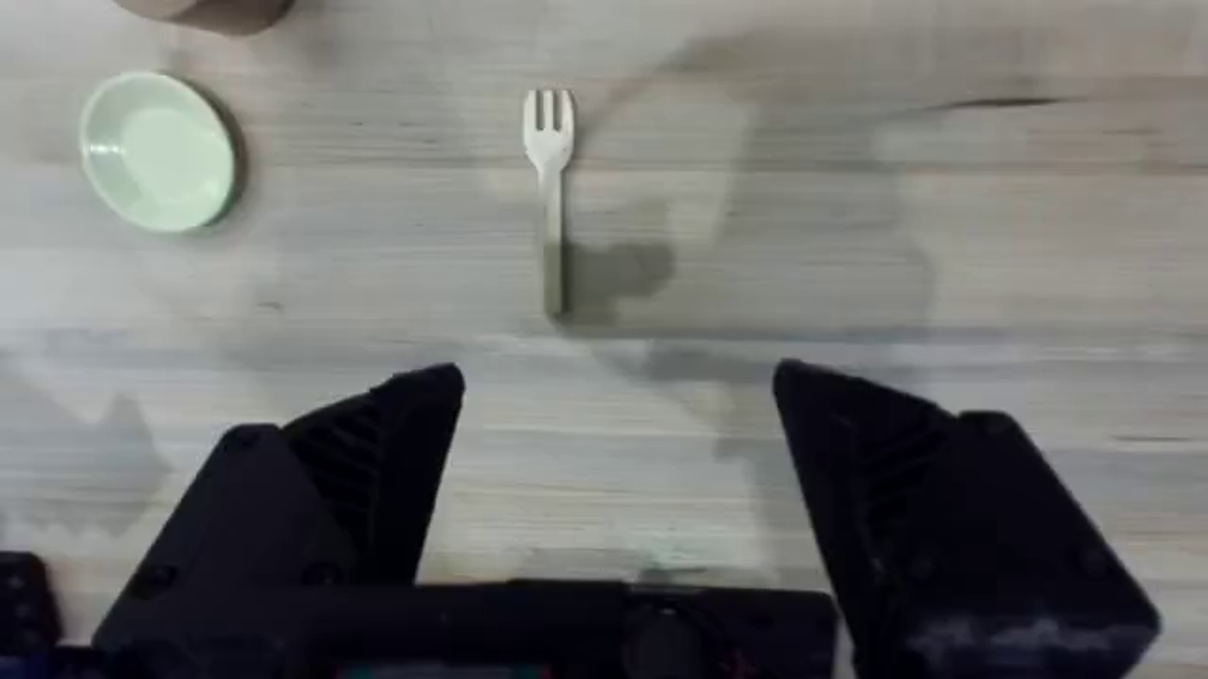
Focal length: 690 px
the yellow-green plate at (157, 148) width estimate:
8.1 cm
depth at the fork at (548, 104):
33.7 cm
